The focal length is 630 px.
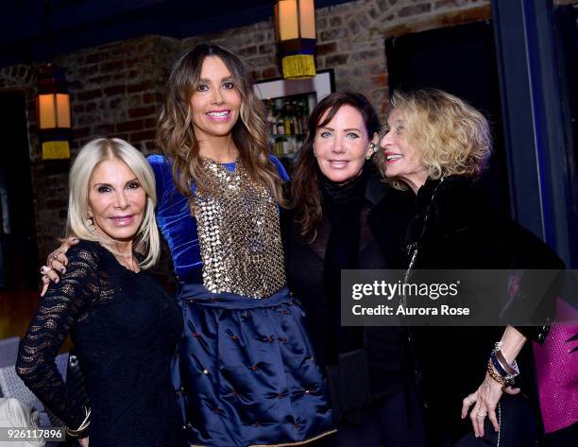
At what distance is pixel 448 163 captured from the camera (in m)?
1.61

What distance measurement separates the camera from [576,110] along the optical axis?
3008mm

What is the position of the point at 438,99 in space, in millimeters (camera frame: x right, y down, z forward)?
(401, -332, 1681)

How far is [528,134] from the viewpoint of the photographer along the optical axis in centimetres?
235

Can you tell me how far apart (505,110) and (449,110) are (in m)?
0.85

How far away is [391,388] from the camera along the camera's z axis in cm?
166

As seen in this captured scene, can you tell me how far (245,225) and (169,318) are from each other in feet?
1.12

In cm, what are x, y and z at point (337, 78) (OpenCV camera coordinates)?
(33, -99, 430)

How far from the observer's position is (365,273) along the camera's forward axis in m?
1.73

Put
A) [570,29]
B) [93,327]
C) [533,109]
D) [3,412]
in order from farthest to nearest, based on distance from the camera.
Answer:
[570,29] > [533,109] > [3,412] > [93,327]

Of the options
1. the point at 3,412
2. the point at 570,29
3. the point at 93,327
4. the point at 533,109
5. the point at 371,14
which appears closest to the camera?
the point at 93,327

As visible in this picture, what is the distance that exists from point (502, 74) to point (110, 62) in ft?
11.0

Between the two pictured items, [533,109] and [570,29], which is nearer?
[533,109]

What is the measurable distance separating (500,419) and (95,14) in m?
4.09

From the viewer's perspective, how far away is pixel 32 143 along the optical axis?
5266mm

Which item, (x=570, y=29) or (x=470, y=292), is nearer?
(x=470, y=292)

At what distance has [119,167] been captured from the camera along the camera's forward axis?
1.60 metres

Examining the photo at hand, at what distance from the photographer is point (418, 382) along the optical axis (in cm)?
157

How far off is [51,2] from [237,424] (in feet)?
13.4

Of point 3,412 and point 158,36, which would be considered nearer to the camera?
point 3,412

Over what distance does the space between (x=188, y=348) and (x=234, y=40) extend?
354cm

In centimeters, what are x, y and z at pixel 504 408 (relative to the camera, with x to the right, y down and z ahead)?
(49, 42, 142)

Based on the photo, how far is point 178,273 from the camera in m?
1.72
